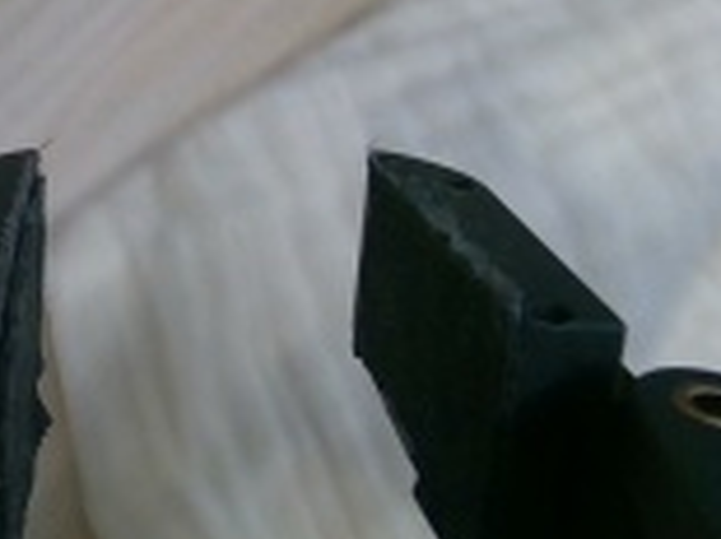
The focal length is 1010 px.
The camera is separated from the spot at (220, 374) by 15.4 centimetres.
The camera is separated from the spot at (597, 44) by 17.4 centimetres.
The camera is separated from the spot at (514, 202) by 15.5 centimetres.
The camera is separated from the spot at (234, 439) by 15.0 centimetres.
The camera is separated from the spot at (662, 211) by 16.3 centimetres.
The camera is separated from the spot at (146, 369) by 15.1 centimetres.
